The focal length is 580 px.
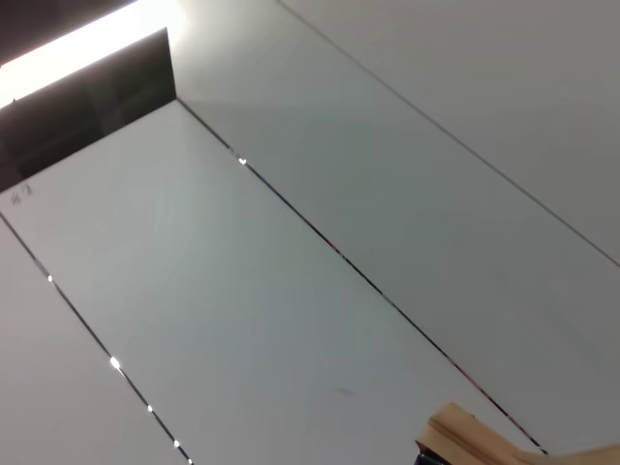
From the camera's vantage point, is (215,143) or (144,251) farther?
(215,143)

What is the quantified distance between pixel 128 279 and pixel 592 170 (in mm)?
728

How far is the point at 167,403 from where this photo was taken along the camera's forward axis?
882mm

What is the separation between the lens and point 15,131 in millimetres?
2881

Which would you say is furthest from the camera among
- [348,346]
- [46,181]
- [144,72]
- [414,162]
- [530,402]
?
[144,72]

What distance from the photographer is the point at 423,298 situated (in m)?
0.91

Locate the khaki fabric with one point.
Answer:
(465, 434)

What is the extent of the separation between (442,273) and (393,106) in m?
0.26

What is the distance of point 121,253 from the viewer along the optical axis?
100.9 centimetres

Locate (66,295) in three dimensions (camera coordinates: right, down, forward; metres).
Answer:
(-0.406, 0.101, 0.959)

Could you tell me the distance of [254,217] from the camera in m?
1.06

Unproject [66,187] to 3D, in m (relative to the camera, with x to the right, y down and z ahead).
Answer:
(-0.453, -0.084, 1.071)

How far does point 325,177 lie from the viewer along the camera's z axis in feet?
3.09

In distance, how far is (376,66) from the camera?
0.71 meters

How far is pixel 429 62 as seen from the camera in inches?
25.31

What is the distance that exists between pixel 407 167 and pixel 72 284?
58.5cm

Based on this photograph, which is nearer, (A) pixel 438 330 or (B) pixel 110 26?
(A) pixel 438 330

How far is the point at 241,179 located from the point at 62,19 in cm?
231.4
